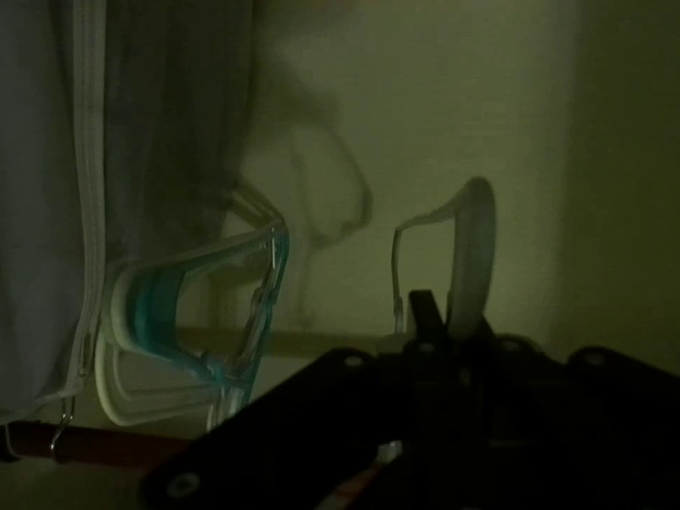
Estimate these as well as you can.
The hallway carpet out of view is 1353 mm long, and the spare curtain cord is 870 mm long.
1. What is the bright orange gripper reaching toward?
The gripper is black, not orange; it's at a pale hanger.
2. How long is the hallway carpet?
1353 mm
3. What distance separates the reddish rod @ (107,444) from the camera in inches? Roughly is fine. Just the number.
19
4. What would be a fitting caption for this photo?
Black gripper among hangers in a dim closet
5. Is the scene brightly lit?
No, it's dim.
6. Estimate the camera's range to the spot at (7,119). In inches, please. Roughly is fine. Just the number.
14
